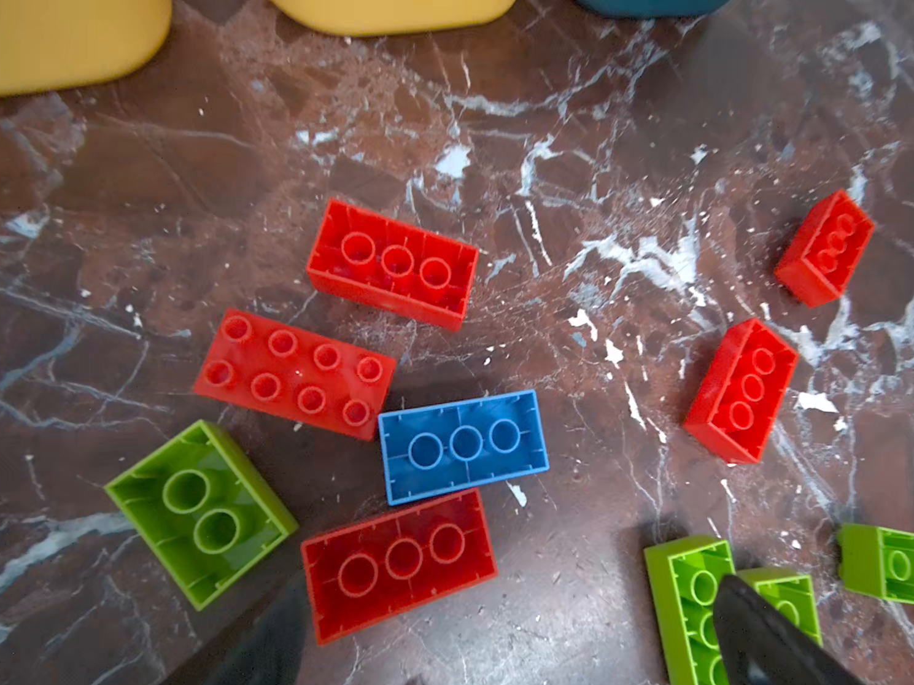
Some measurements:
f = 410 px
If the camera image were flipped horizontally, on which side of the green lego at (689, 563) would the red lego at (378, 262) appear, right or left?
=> right
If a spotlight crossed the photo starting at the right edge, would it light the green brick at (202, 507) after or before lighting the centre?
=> after
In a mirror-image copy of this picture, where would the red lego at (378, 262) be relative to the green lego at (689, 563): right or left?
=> right
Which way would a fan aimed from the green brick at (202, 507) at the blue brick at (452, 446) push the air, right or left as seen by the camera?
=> right
